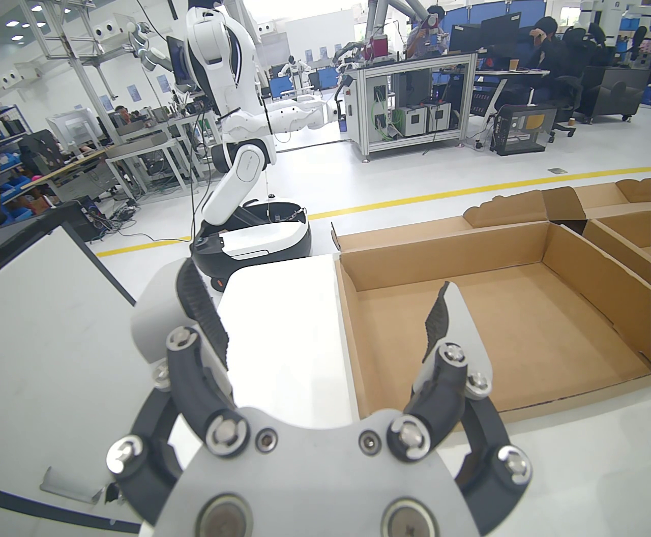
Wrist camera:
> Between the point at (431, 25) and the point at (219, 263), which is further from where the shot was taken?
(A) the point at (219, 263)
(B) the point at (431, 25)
(B)
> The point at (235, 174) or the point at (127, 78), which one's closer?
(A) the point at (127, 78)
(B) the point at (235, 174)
(B)
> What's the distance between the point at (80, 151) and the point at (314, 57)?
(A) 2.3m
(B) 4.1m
(B)
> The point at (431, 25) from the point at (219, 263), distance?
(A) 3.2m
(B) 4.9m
(A)
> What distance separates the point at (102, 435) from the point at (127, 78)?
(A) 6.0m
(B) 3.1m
(A)
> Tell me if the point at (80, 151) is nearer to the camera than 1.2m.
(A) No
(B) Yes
(A)
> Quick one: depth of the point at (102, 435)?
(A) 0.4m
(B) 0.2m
(A)
